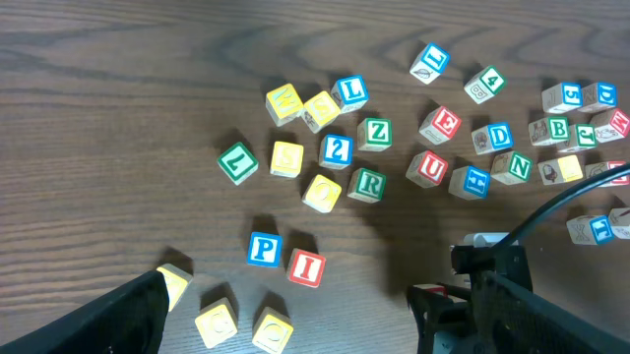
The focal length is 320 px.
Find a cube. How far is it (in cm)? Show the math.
Position in the image: (237, 161)
Edge pixels: (227, 150), (249, 176)
Span in the image = sqrt((249 - 227)**2 + (176 - 150)**2) = 34 px
Actual span ~ 3.3 cm
Distance = focal length * actual span / span in the image = 320 * 3.3 / 34 = 31.1 cm
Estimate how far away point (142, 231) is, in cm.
31.9
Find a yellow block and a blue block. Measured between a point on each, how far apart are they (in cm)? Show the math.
Yellow block: at (215, 323), depth ~ 29.1 cm
Blue block: at (266, 242), depth ~ 31.1 cm
Offset in the image plane ~ 8.3 cm
Depth offset = 31.1 - 29.1 = 2.0 cm
Total distance = sqrt(offset in the image plane**2 + depth offset**2) = sqrt(8.3**2 + 2.0**2) = 8.5 cm
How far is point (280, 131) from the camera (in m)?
0.362
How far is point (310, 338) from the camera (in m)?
0.334
